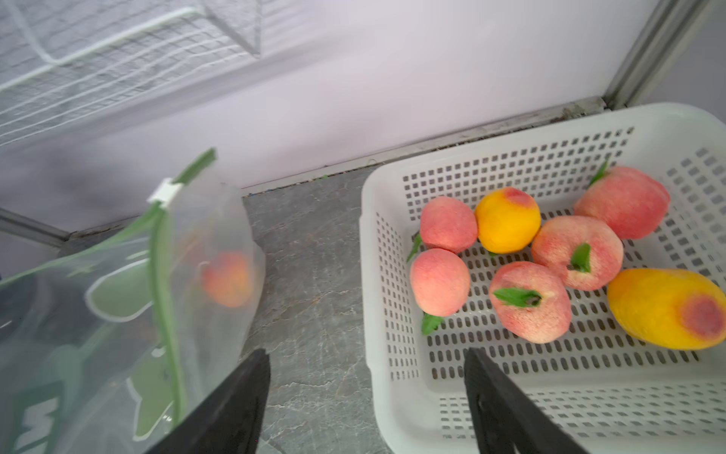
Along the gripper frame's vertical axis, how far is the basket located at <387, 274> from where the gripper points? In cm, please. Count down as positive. +9
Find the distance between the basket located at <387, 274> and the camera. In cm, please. 29
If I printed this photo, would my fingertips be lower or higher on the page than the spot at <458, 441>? higher
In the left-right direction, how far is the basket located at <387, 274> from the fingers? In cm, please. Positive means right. +2
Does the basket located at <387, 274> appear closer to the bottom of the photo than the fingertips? no
